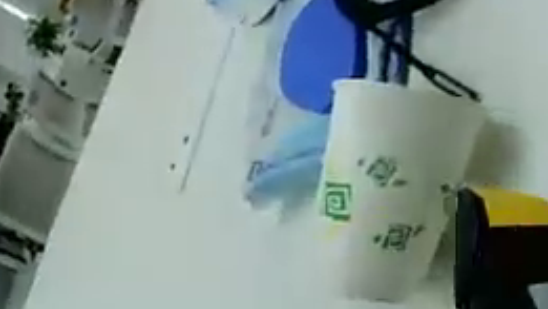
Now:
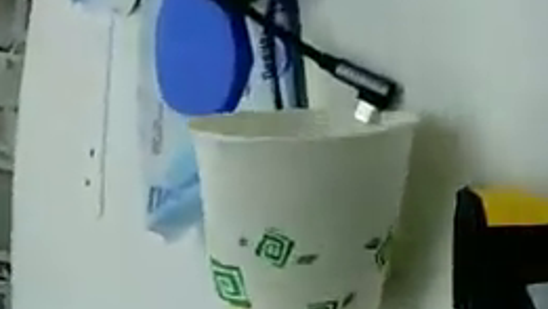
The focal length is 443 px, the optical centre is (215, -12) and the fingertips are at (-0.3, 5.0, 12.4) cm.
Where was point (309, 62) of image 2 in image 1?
[415, 71]
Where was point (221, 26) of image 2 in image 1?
[348, 37]
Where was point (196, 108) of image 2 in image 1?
[308, 102]
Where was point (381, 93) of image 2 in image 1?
[465, 96]
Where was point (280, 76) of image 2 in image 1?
[389, 81]
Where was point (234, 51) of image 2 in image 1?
[354, 58]
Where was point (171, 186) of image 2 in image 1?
[275, 160]
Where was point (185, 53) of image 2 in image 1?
[311, 55]
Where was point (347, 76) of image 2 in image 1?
[442, 84]
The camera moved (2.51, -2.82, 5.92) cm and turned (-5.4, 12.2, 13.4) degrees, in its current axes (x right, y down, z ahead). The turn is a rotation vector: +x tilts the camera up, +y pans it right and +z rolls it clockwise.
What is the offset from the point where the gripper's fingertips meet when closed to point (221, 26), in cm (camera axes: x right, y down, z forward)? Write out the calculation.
In image 1: (348, 37)
Lens distortion: small
With the camera's turn undone = (348, 37) rotated by (5.4, -12.2, -13.4) degrees = (253, -26)
Disparity in y = -26 − 26 = -52 px
Pixels from centre = -26 − (-12) = -14 px
Depth = (focal length × move down − pixels from centre × move ahead) ÷ disparity = (443 × (-2.82) − (-14) × 5.92) ÷ (-52) = (-1249.26 − (-82.88)) ÷ (-52) = -1166.38 ÷ (-52) = 22.4 cm
Right of the camera = (x − centre x) × depth ÷ focal length = (221 − 215) × 22.4 ÷ 443 = 0.3 cm
Down from the camera = (y − centre y) × depth ÷ focal length = (26 − (-12)) × 22.4 ÷ 443 = 1.9 cm
Offset = (right, down, depth) − fingertips = (0.3, 1.9, 22.4) − (-0.3, 5.0, 12.4) = (0.6, -3.1, 10.0) cm
Between the fingers? no
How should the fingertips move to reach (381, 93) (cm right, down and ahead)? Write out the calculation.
In image 1: (465, 96)
Lens distortion: large, but it has little effect on this depth
With the camera's turn undone = (465, 96) rotated by (5.4, -12.2, -13.4) degrees = (362, 1)
Disparity in y = 1 − 93 = -92 px
Pixels from centre = 1 − (-12) = 13 px
Depth = (focal length × move down − pixels from centre × move ahead) ÷ disparity = (443 × (-2.82) − 13 × 5.92) ÷ (-92) = (-1249.26 − 76.96) ÷ (-92) = -1326.22 ÷ (-92) = 14.4 cm
Right of the camera ≈ 5.8 cm
Down from the camera ≈ 3.7 cm
Offset = (right, down, depth) − fingertips = (5.8, 3.7, 14.4) − (-0.3, 5.0, 12.4) = (6.1, -1.3, 2.0) cm
Between the fingers? no
